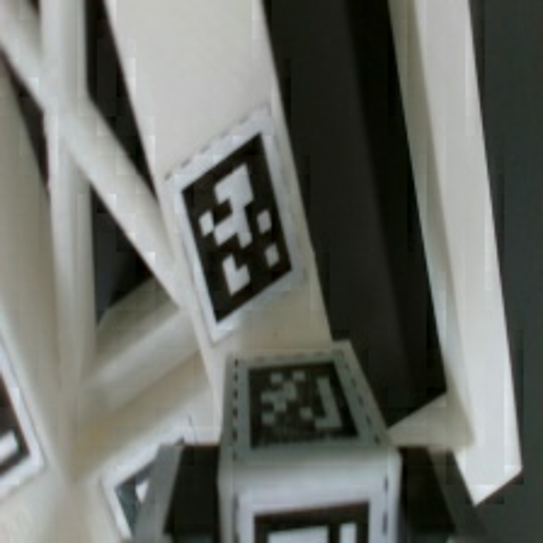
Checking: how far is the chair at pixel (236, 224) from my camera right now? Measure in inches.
3.6 inches
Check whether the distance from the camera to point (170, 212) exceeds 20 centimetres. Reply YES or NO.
NO
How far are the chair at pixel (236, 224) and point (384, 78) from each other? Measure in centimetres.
11.9 centimetres
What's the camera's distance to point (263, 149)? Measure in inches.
3.4 inches
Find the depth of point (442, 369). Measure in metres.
0.209 metres
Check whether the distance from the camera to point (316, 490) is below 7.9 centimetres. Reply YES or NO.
YES
